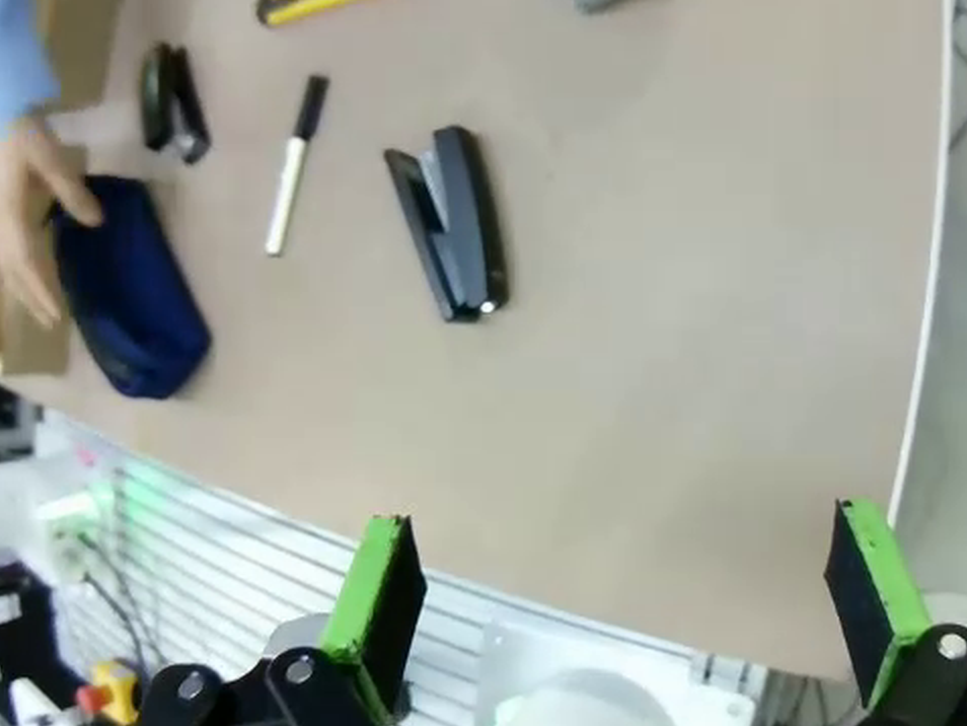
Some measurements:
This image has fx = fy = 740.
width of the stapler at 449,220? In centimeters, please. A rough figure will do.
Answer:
5
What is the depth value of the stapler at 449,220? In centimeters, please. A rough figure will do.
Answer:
43
